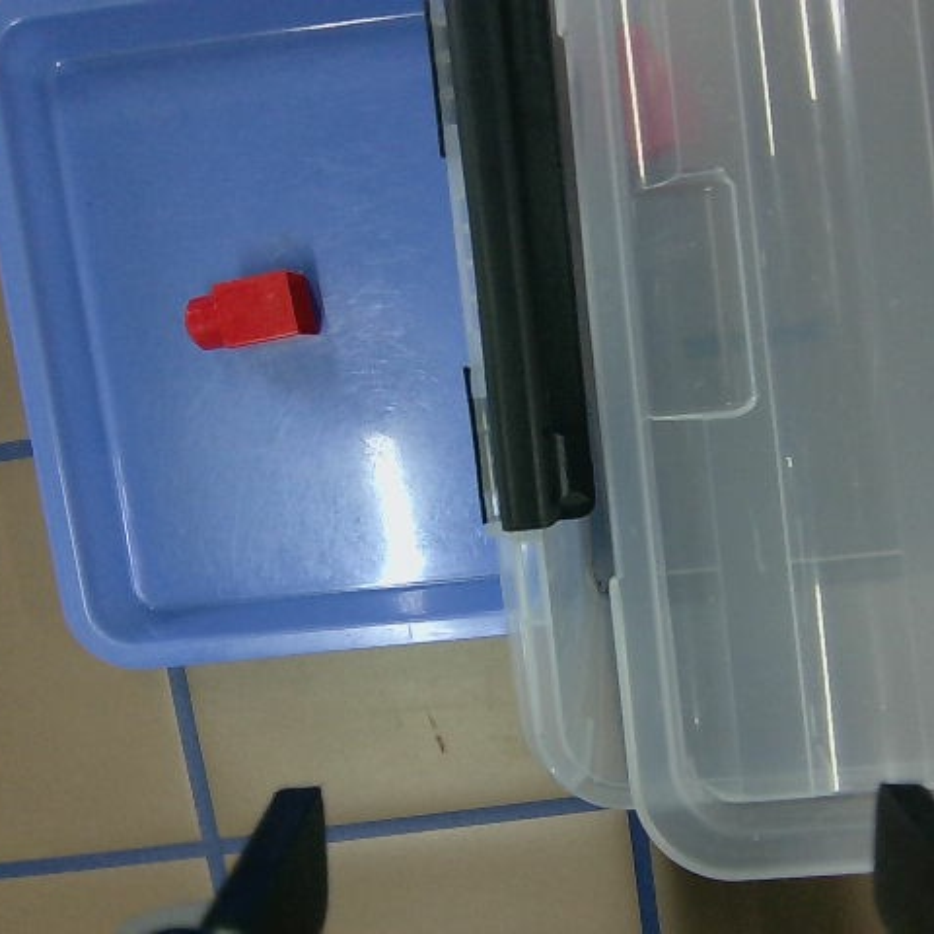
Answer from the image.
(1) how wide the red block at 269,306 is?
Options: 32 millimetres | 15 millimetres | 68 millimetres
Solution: 32 millimetres
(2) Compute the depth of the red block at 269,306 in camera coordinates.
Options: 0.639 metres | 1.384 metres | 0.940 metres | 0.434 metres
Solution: 0.434 metres
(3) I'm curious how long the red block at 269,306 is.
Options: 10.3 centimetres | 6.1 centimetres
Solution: 6.1 centimetres
